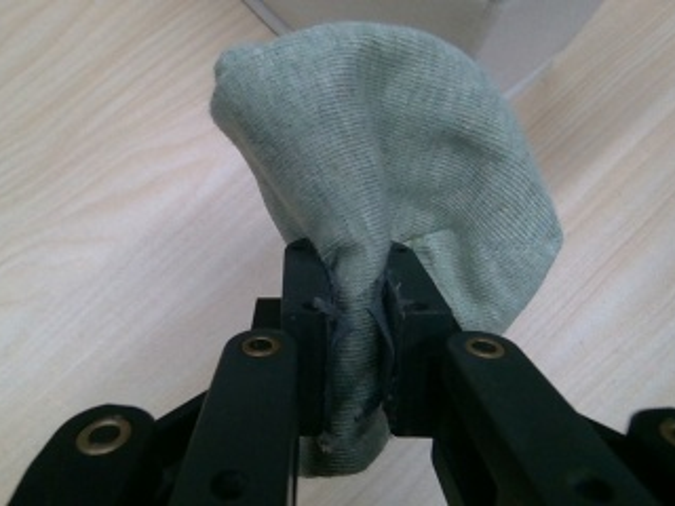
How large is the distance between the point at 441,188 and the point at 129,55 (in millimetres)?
207

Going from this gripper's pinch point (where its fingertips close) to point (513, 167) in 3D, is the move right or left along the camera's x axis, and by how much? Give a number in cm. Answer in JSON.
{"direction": "right", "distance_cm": 3.5}

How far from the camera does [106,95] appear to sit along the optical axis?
226 millimetres

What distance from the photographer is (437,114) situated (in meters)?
0.094

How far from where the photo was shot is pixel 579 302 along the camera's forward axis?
215 mm

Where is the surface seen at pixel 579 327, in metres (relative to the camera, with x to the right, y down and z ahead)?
(0.107, 0.033, 0.211)

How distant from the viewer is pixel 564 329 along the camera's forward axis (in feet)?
0.690

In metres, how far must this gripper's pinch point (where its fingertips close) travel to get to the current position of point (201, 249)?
0.114

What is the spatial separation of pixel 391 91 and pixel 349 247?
0.032 meters

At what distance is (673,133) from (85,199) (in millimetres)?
296

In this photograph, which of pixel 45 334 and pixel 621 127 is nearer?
pixel 45 334

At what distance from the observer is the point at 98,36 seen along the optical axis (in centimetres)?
23.6

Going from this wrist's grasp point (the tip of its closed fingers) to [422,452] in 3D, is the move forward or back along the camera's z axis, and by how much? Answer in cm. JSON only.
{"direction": "forward", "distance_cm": 7.6}

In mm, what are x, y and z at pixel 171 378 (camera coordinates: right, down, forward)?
(-70, 53, 190)

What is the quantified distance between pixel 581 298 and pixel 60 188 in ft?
0.816

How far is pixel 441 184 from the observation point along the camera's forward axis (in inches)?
4.06

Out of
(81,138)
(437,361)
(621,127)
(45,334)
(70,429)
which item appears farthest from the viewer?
(621,127)

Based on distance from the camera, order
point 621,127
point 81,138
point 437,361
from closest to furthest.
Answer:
point 437,361 < point 81,138 < point 621,127

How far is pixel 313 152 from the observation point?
87 mm

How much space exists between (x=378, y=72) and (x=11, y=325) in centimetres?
19.4

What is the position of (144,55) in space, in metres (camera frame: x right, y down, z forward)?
(-0.102, -0.104, 0.235)

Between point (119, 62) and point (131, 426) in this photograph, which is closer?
point (131, 426)

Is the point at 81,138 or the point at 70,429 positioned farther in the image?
the point at 81,138

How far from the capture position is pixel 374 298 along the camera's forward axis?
0.309ft

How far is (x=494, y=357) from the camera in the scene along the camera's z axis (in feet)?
0.238

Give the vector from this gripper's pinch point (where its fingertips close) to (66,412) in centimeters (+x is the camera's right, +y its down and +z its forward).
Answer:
(-11.5, 5.9, 6.9)

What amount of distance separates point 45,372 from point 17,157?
0.106 m
